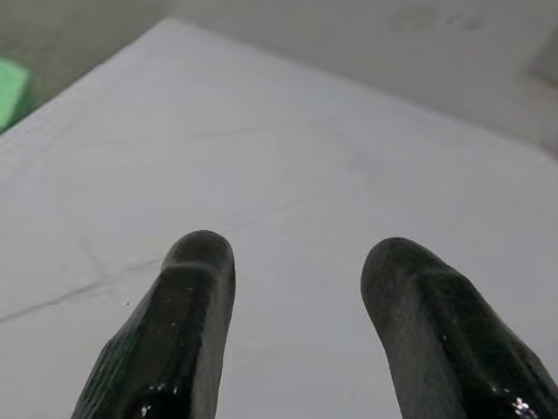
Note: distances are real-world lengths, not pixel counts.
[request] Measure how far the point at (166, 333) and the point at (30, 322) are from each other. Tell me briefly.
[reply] It's about 14.2 cm.
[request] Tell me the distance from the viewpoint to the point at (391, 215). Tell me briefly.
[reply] The depth is 38.7 cm.
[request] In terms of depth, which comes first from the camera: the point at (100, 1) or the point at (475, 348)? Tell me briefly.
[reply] The point at (475, 348) sits closer.
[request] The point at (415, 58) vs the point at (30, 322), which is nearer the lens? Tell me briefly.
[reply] The point at (30, 322) is nearer.
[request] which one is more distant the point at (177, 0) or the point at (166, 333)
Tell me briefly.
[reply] the point at (177, 0)
